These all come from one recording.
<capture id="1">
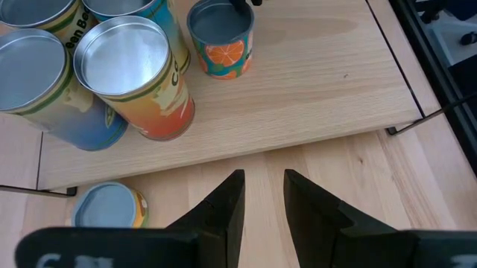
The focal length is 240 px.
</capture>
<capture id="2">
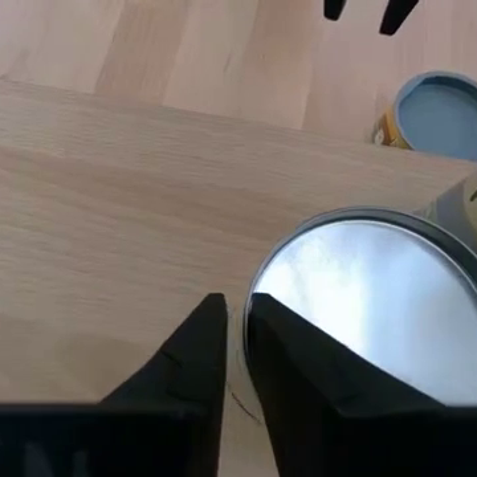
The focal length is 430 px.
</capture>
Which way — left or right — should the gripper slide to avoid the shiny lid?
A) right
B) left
B)
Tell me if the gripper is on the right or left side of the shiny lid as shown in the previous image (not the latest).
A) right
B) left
A)
